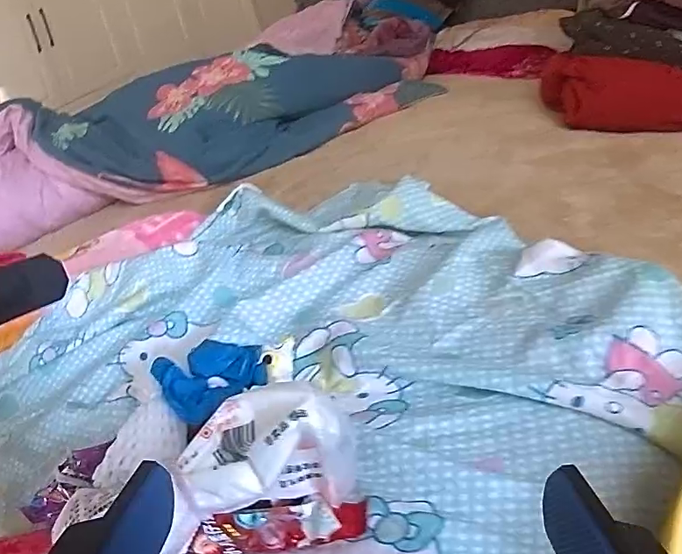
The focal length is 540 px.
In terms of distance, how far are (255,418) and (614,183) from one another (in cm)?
45.0

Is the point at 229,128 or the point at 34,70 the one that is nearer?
the point at 229,128

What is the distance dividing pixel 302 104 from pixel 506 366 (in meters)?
0.775

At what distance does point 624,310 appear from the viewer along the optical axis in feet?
0.917

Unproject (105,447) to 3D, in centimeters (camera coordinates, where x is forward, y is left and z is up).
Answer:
(30.7, 15.1, -10.5)

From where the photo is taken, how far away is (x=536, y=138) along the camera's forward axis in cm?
68.5

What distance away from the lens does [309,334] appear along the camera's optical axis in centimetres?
37.6

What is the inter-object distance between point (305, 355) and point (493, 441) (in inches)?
6.16

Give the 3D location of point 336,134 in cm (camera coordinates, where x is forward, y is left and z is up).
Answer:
(96.2, 1.0, 26.1)

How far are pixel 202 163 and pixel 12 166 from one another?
55.2 cm

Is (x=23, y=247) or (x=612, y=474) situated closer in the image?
(x=612, y=474)

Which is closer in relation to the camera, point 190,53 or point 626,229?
point 626,229

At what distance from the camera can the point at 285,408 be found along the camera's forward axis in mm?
219

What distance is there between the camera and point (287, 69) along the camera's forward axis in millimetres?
957

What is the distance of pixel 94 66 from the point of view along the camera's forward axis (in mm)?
2427

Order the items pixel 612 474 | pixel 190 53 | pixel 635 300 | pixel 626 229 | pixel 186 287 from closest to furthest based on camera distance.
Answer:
pixel 612 474, pixel 635 300, pixel 626 229, pixel 186 287, pixel 190 53

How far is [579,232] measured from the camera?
430 millimetres

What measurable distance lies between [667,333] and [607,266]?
0.217 feet

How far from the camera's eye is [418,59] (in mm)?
1223

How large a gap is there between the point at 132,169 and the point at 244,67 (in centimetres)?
28.4

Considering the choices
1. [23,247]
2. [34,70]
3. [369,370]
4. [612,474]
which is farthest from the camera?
[34,70]

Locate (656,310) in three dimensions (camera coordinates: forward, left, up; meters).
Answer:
(0.272, -0.181, -0.016)

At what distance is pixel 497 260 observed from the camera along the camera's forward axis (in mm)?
388
